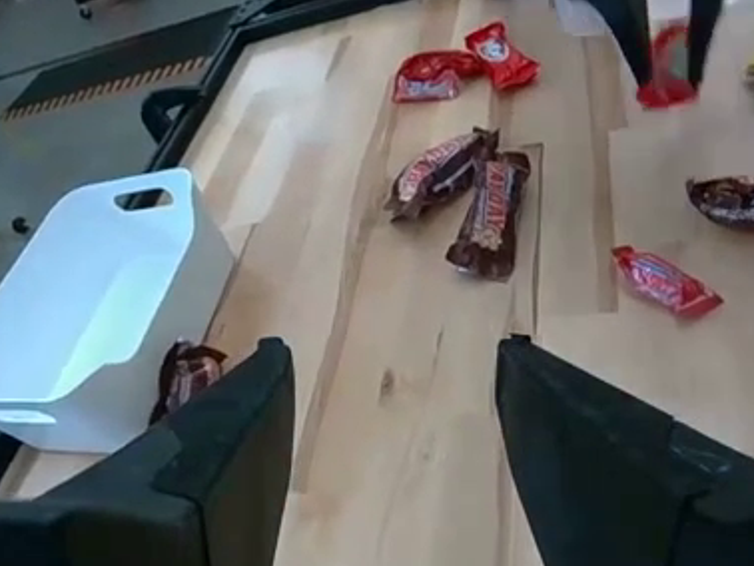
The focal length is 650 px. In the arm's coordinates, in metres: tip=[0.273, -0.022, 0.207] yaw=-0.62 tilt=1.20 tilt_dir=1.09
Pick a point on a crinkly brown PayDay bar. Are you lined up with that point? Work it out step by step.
Crinkly brown PayDay bar: at (437, 176)
Where the gripper would land if lowered vertically: below the picture
Gap right in the picture ≈ -0.007 m
Gap up in the picture ≈ 0.299 m
Picture right, in the arm's axes = (cos(yaw), sin(yaw)) = (cos(-0.62), sin(-0.62)) = (0.814, -0.581)
Picture up, in the arm's axes = (-sin(yaw), cos(yaw)) = (0.581, 0.814)
Move = gap right · picture right + gap up · picture up = -0.007 · (0.814, -0.581) + 0.299 · (0.581, 0.814) = (0.168, 0.247) m
Target = tip + move = (0.273, -0.022) + (0.168, 0.247) = (0.441, 0.225) m
Distance to move = √(0.168² + 0.247²) = 0.299 m
Lined up (within 0.02 m)? 0.299 ≥ 0.02, so no
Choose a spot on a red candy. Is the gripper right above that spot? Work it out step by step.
Red candy: at (659, 280)
Where the gripper would land if lowered vertically: below the picture
Gap right in the picture ≈ 0.095 m
Gap up in the picture ≈ 0.173 m
Picture right, in the arm's axes = (cos(yaw), sin(yaw)) = (cos(-0.62), sin(-0.62)) = (0.814, -0.581)
Picture up, in the arm's axes = (-sin(yaw), cos(yaw)) = (0.581, 0.814)
Move = gap right · picture right + gap up · picture up = 0.095 · (0.814, -0.581) + 0.173 · (0.581, 0.814) = (0.178, 0.086) m
Target = tip + move = (0.273, -0.022) + (0.178, 0.086) = (0.451, 0.064) m
Distance to move = √(0.178² + 0.086²) = 0.198 m
Lined up (within 0.02 m)? 0.198 ≥ 0.02, so no
